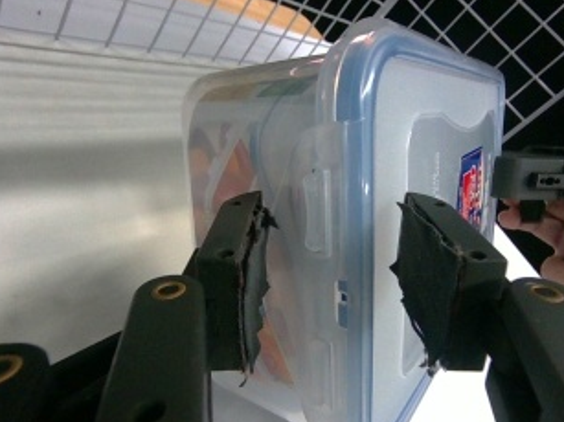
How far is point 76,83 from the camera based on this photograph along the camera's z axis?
18.4 cm

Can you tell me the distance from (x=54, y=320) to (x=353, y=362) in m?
0.090

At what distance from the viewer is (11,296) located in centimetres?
11.9

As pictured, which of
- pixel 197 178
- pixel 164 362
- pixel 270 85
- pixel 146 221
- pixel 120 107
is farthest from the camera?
pixel 120 107

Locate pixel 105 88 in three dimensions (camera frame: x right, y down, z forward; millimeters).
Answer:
(-84, -59, 194)

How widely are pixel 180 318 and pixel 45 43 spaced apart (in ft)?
0.596

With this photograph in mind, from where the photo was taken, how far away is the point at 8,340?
113 millimetres

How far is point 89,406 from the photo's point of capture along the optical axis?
0.201 ft

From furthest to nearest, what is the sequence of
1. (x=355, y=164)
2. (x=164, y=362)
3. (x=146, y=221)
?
(x=146, y=221) > (x=355, y=164) > (x=164, y=362)

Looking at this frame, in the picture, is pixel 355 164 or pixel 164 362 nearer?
pixel 164 362

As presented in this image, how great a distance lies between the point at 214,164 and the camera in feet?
0.443

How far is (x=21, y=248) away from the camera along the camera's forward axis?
12.8cm

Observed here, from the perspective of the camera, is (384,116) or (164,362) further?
(384,116)

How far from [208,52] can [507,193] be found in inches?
8.45

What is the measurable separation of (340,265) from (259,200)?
0.095 feet

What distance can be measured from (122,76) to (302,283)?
0.526 ft

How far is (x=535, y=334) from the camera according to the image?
5.7 cm

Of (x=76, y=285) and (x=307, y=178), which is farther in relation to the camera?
(x=76, y=285)

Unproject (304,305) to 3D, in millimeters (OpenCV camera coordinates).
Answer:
(6, 25, 106)

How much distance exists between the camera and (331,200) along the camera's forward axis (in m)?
0.093

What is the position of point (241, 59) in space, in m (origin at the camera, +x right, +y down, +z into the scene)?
(-0.030, -0.115, 0.303)

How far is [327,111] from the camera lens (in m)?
0.089

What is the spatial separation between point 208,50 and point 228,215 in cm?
22.0
